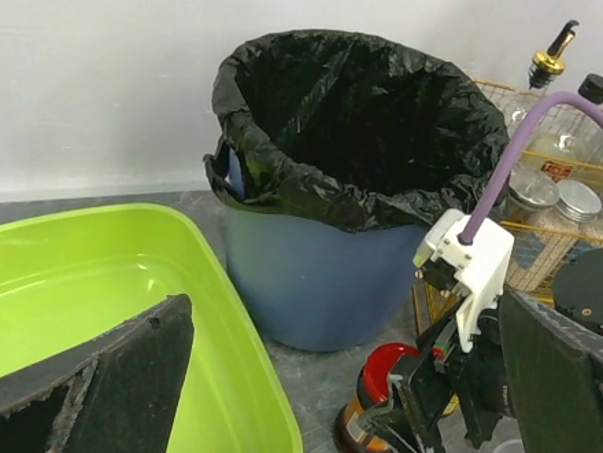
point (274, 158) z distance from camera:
38.4cm.
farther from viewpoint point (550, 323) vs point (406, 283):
Point (406, 283).
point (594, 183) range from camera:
62.5cm.
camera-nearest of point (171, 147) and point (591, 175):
Point (591, 175).
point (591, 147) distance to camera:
61.4cm.
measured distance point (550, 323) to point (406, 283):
40.5cm.
